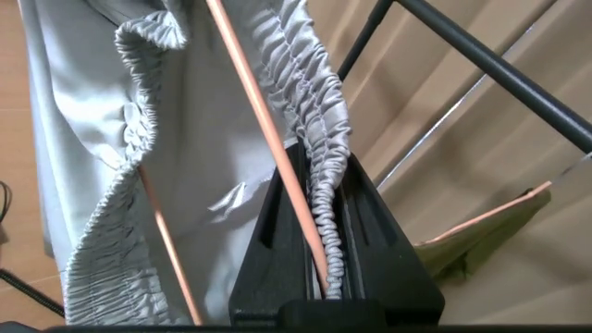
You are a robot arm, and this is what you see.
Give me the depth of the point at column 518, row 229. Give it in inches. 20.4 in
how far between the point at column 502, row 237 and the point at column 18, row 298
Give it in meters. 1.315 m
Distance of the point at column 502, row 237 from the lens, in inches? 21.4 in
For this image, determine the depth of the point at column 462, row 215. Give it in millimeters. 587 mm
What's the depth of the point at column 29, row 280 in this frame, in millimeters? 952 mm
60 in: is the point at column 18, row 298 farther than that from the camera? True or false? false
